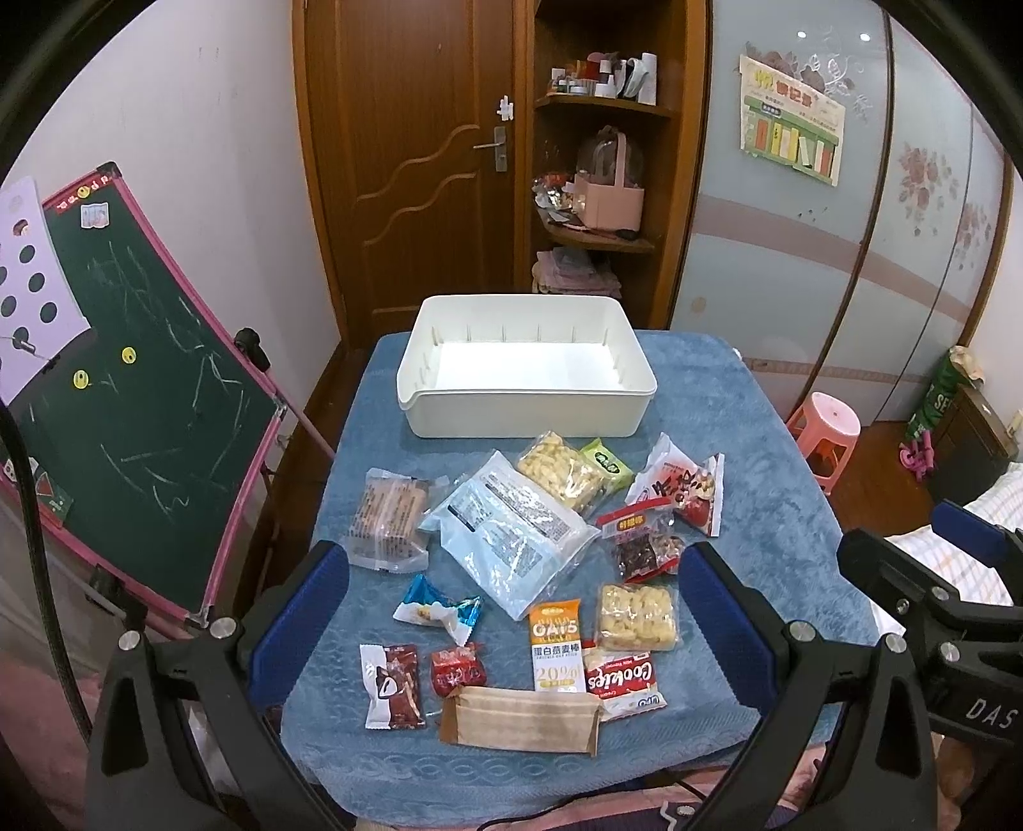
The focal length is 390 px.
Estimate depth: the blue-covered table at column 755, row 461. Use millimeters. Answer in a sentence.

The blue-covered table at column 755, row 461 lies at roughly 469 millimeters from the camera.

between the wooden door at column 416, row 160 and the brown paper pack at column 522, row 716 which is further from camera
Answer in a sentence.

From the camera's viewpoint, the farther of the wooden door at column 416, row 160 and the brown paper pack at column 522, row 716 is the wooden door.

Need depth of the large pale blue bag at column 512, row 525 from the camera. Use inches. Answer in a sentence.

Looking through the camera, the large pale blue bag at column 512, row 525 is about 14.9 inches away.

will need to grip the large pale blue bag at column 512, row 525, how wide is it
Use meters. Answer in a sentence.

Edge to edge, the large pale blue bag at column 512, row 525 spans 0.135 meters.

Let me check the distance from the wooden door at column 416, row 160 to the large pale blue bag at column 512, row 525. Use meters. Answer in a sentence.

The wooden door at column 416, row 160 and the large pale blue bag at column 512, row 525 are 1.482 meters apart.

